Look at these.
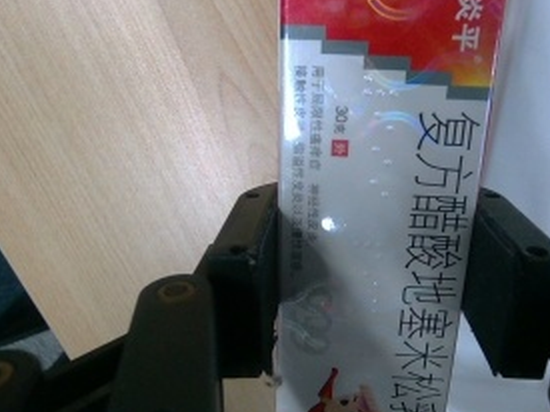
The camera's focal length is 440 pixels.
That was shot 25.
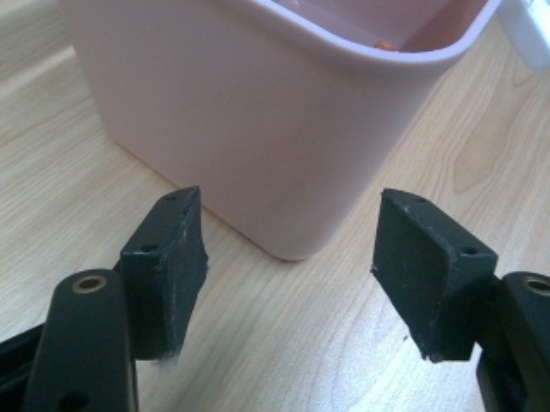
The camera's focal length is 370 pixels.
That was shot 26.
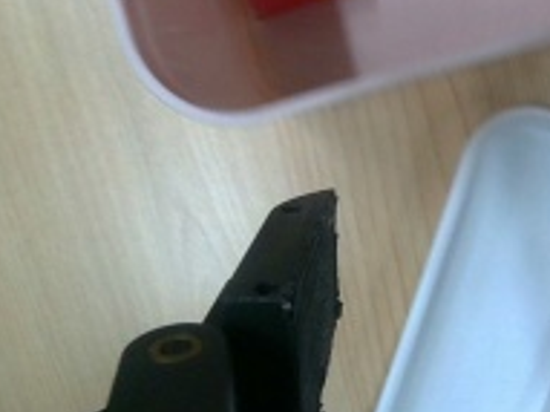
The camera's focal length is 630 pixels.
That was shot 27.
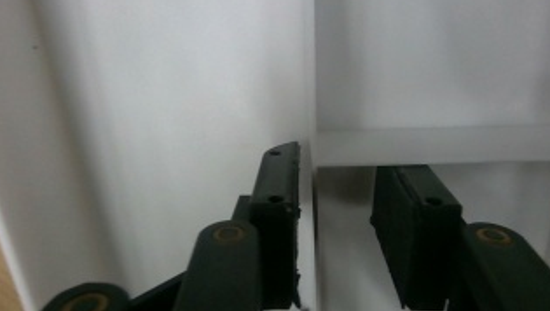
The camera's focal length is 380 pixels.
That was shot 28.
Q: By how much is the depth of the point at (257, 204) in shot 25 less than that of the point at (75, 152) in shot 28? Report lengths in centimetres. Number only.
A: 2.7
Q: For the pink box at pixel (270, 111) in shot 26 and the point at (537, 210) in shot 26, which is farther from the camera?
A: point at (537, 210) in shot 26
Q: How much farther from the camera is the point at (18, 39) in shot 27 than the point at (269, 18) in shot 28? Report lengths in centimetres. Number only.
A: 18.7
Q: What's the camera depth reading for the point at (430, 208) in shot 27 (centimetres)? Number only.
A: 27.0
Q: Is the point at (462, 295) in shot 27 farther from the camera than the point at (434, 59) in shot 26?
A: yes
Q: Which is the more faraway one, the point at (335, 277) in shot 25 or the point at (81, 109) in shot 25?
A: point at (81, 109) in shot 25
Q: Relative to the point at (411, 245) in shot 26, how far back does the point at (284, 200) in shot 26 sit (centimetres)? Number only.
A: 5.2
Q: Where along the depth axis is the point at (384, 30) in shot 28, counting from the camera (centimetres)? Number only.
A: 10.0
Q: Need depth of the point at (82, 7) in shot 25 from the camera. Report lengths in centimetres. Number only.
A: 18.6
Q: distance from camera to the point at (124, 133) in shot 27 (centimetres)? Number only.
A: 28.7
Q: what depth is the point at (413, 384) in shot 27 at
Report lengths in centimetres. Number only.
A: 28.2
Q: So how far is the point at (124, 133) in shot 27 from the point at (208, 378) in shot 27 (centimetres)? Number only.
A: 23.3
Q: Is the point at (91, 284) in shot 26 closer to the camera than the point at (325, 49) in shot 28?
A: yes
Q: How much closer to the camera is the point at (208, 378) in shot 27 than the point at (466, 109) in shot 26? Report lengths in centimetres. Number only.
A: 20.8
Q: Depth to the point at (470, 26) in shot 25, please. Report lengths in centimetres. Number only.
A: 7.5
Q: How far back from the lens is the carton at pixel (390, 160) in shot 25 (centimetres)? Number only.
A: 8.4
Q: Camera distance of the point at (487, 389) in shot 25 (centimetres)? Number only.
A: 20.2
